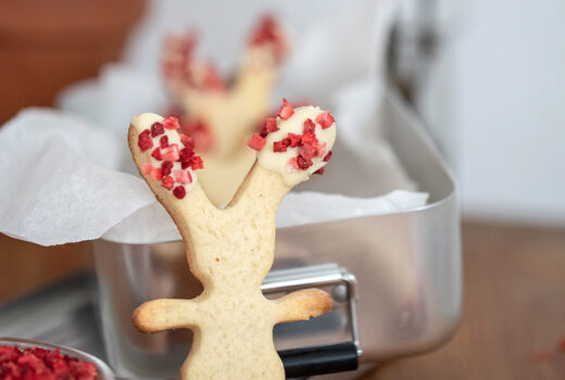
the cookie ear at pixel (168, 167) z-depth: 0.260 m
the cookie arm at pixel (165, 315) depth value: 0.265 m
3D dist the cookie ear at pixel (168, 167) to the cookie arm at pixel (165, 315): 0.038 m
